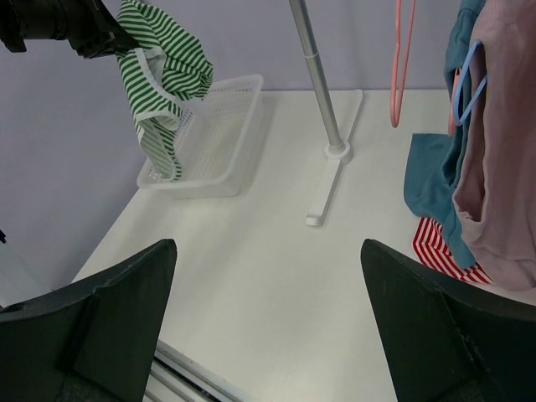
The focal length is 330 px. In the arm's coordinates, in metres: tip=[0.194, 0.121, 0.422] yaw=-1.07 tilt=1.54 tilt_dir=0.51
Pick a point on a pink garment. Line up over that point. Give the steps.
Pink garment: at (494, 133)
Going straight down, the gripper lands at: (384, 388)
Offset right in the image ≈ 0.166 m
Offset up in the image ≈ 0.153 m
Image right, in the arm's axes = (cos(yaw), sin(yaw)) = (cos(-1.07), sin(-1.07)) = (0.480, -0.877)
Image up, in the arm's axes = (-sin(yaw), cos(yaw)) = (0.877, 0.480)
Move = offset right × image right + offset up × image up = 0.166 × (0.480, -0.877) + 0.153 × (0.877, 0.480) = (0.214, -0.072) m
Goal = tip + move = (0.194, 0.121) + (0.214, -0.072) = (0.408, 0.049) m
Distance to move = √(0.214² + (-0.072)²) = 0.226 m
Lined up already (within 0.02 m)? 0.226 ≥ 0.02, so no
